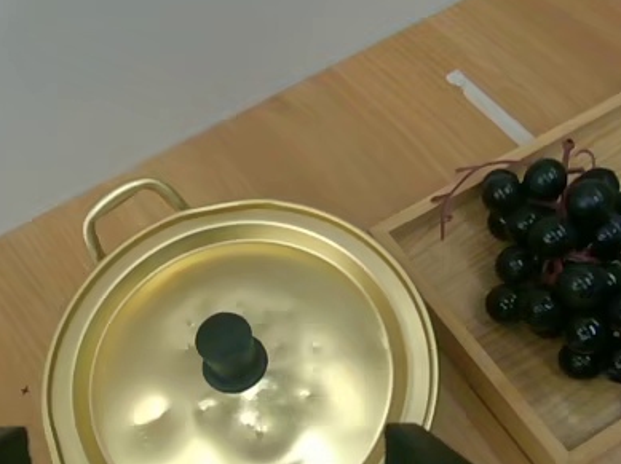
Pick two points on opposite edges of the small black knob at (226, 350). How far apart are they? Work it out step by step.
Physical size ≈ 3.4 cm
Edge pixels: (206, 318), (250, 387)
Size in the image = √((250 − 206)² + (387 − 318)²) = 82 px
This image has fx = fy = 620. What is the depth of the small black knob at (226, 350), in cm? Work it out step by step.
Depth = focal length × physical size ÷ size in the image = 620 × 3.4 ÷ 82 = 25.7 cm
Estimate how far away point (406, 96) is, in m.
0.422
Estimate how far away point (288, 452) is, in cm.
24.4
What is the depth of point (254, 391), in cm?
25.3
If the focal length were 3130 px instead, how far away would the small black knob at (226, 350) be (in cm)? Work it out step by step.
Depth = focal length × physical size ÷ size in the image = 3130 × 3.4 ÷ 82 = 129.8 cm
